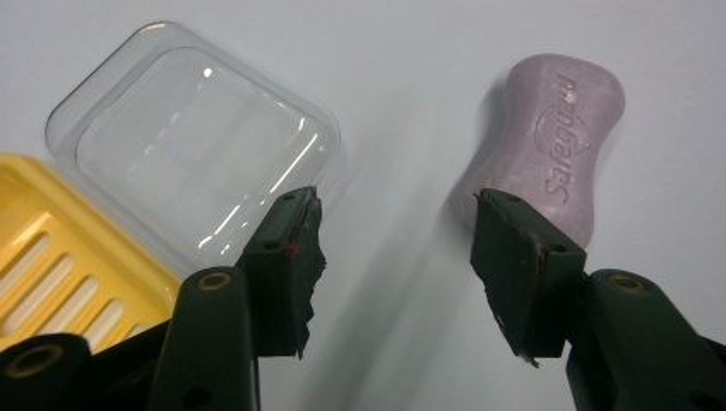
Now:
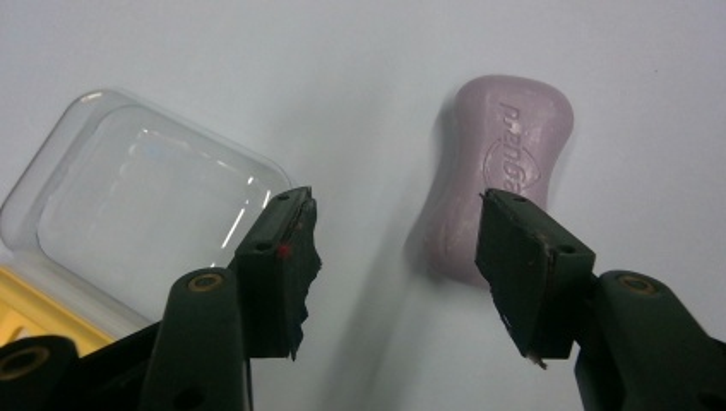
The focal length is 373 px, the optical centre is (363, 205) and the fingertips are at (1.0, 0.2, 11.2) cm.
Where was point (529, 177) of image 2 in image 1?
[581, 143]
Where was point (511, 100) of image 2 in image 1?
[568, 72]
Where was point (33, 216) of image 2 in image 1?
[77, 131]
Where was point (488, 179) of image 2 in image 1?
[540, 140]
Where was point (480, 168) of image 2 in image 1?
[532, 129]
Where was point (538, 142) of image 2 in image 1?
[592, 114]
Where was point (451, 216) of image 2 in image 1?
[498, 171]
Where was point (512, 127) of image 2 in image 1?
[567, 97]
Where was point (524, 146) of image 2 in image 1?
[578, 115]
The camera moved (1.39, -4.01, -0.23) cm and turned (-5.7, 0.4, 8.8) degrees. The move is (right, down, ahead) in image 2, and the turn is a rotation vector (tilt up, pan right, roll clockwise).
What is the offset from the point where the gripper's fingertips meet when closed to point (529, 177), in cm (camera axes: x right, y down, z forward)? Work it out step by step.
In image 1: (581, 143)
Lens distortion: small
Without the rotation = (581, 143) rotated by (5.7, -0.4, -8.8) degrees = (568, 71)
Disparity in y = 71 - 177 = -106 px
Pixels from centre = 71 - 205 = -134 px
Depth = (focal length * move down - pixels from centre * move ahead) / disparity = (373 * (-4.01) - (-134) * (-0.23)) / (-106) = (-1495.73 - 30.82) / (-106) = -1526.55 / (-106) = 14.4 cm
Right of the camera = (x - centre x) * depth / focal length = (529 - 363) * 14.4 / 373 = 6.4 cm
Down from the camera = (y - centre y) * depth / focal length = (177 - 205) * 14.4 / 373 = -1.1 cm
Offset = (right, down, depth) - fingertips = (6.4, -1.1, 14.4) - (1.0, 0.2, 11.2) = (5.4, -1.3, 3.2) cm
Would closing now pinch that exact spot? no
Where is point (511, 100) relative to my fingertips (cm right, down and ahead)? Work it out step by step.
In image 1: (568, 72)
Lens distortion: small
Without the rotation = (568, 72) rotated by (5.7, -0.4, -8.8) degrees = (547, -2)
Disparity in y = -2 - 100 = -102 px
Pixels from centre = -2 - 205 = -207 px
Depth = (focal length * move down - pixels from centre * move ahead) / disparity = (373 * (-4.01) - (-207) * (-0.23)) / (-102) = (-1495.73 - 47.61) / (-102) = -1543.34 / (-102) = 15.1 cm
Right of the camera = (x - centre x) * depth / focal length = (511 - 363) * 15.1 / 373 = 6.0 cm
Down from the camera = (y - centre y) * depth / focal length = (100 - 205) * 15.1 / 373 = -4.3 cm
Offset = (right, down, depth) - fingertips = (6.0, -4.3, 15.1) - (1.0, 0.2, 11.2) = (5.0, -4.5, 3.9) cm
Would closing now pinch that exact spot? no
